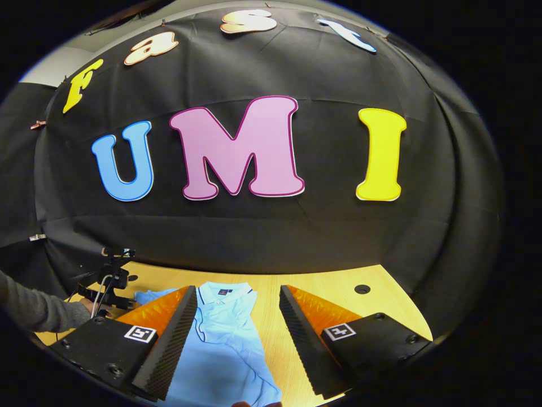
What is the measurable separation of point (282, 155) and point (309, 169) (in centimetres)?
8.2

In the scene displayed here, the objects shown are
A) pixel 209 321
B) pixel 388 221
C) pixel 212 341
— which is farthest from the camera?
pixel 388 221

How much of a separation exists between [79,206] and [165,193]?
415mm

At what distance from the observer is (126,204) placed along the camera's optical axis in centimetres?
49.1

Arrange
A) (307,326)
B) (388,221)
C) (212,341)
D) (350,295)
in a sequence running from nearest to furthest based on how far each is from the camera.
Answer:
1. (307,326)
2. (212,341)
3. (350,295)
4. (388,221)

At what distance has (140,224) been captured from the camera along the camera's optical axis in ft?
1.711

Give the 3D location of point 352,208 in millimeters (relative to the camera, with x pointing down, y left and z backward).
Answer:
(14, -245, -502)

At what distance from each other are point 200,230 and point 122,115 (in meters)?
0.541

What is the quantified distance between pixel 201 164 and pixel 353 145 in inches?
16.46

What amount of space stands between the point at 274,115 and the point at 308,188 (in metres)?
0.234

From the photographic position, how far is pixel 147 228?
0.530m

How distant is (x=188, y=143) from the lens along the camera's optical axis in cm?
42.9

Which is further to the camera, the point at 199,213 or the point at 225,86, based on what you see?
the point at 199,213

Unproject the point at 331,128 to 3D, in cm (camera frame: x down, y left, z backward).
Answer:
(-21.9, -16.8, -42.1)

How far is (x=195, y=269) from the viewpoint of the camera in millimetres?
608

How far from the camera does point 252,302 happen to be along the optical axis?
1.479 feet

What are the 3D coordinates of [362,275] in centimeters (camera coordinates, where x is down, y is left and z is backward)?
(28.0, -34.2, -54.3)

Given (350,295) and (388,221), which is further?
(388,221)

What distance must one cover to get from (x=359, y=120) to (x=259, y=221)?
17.29 inches

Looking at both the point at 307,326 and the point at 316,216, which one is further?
the point at 316,216

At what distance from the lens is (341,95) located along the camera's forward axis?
0.383 m

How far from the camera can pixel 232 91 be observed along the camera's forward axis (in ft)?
1.267

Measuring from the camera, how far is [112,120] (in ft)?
1.266
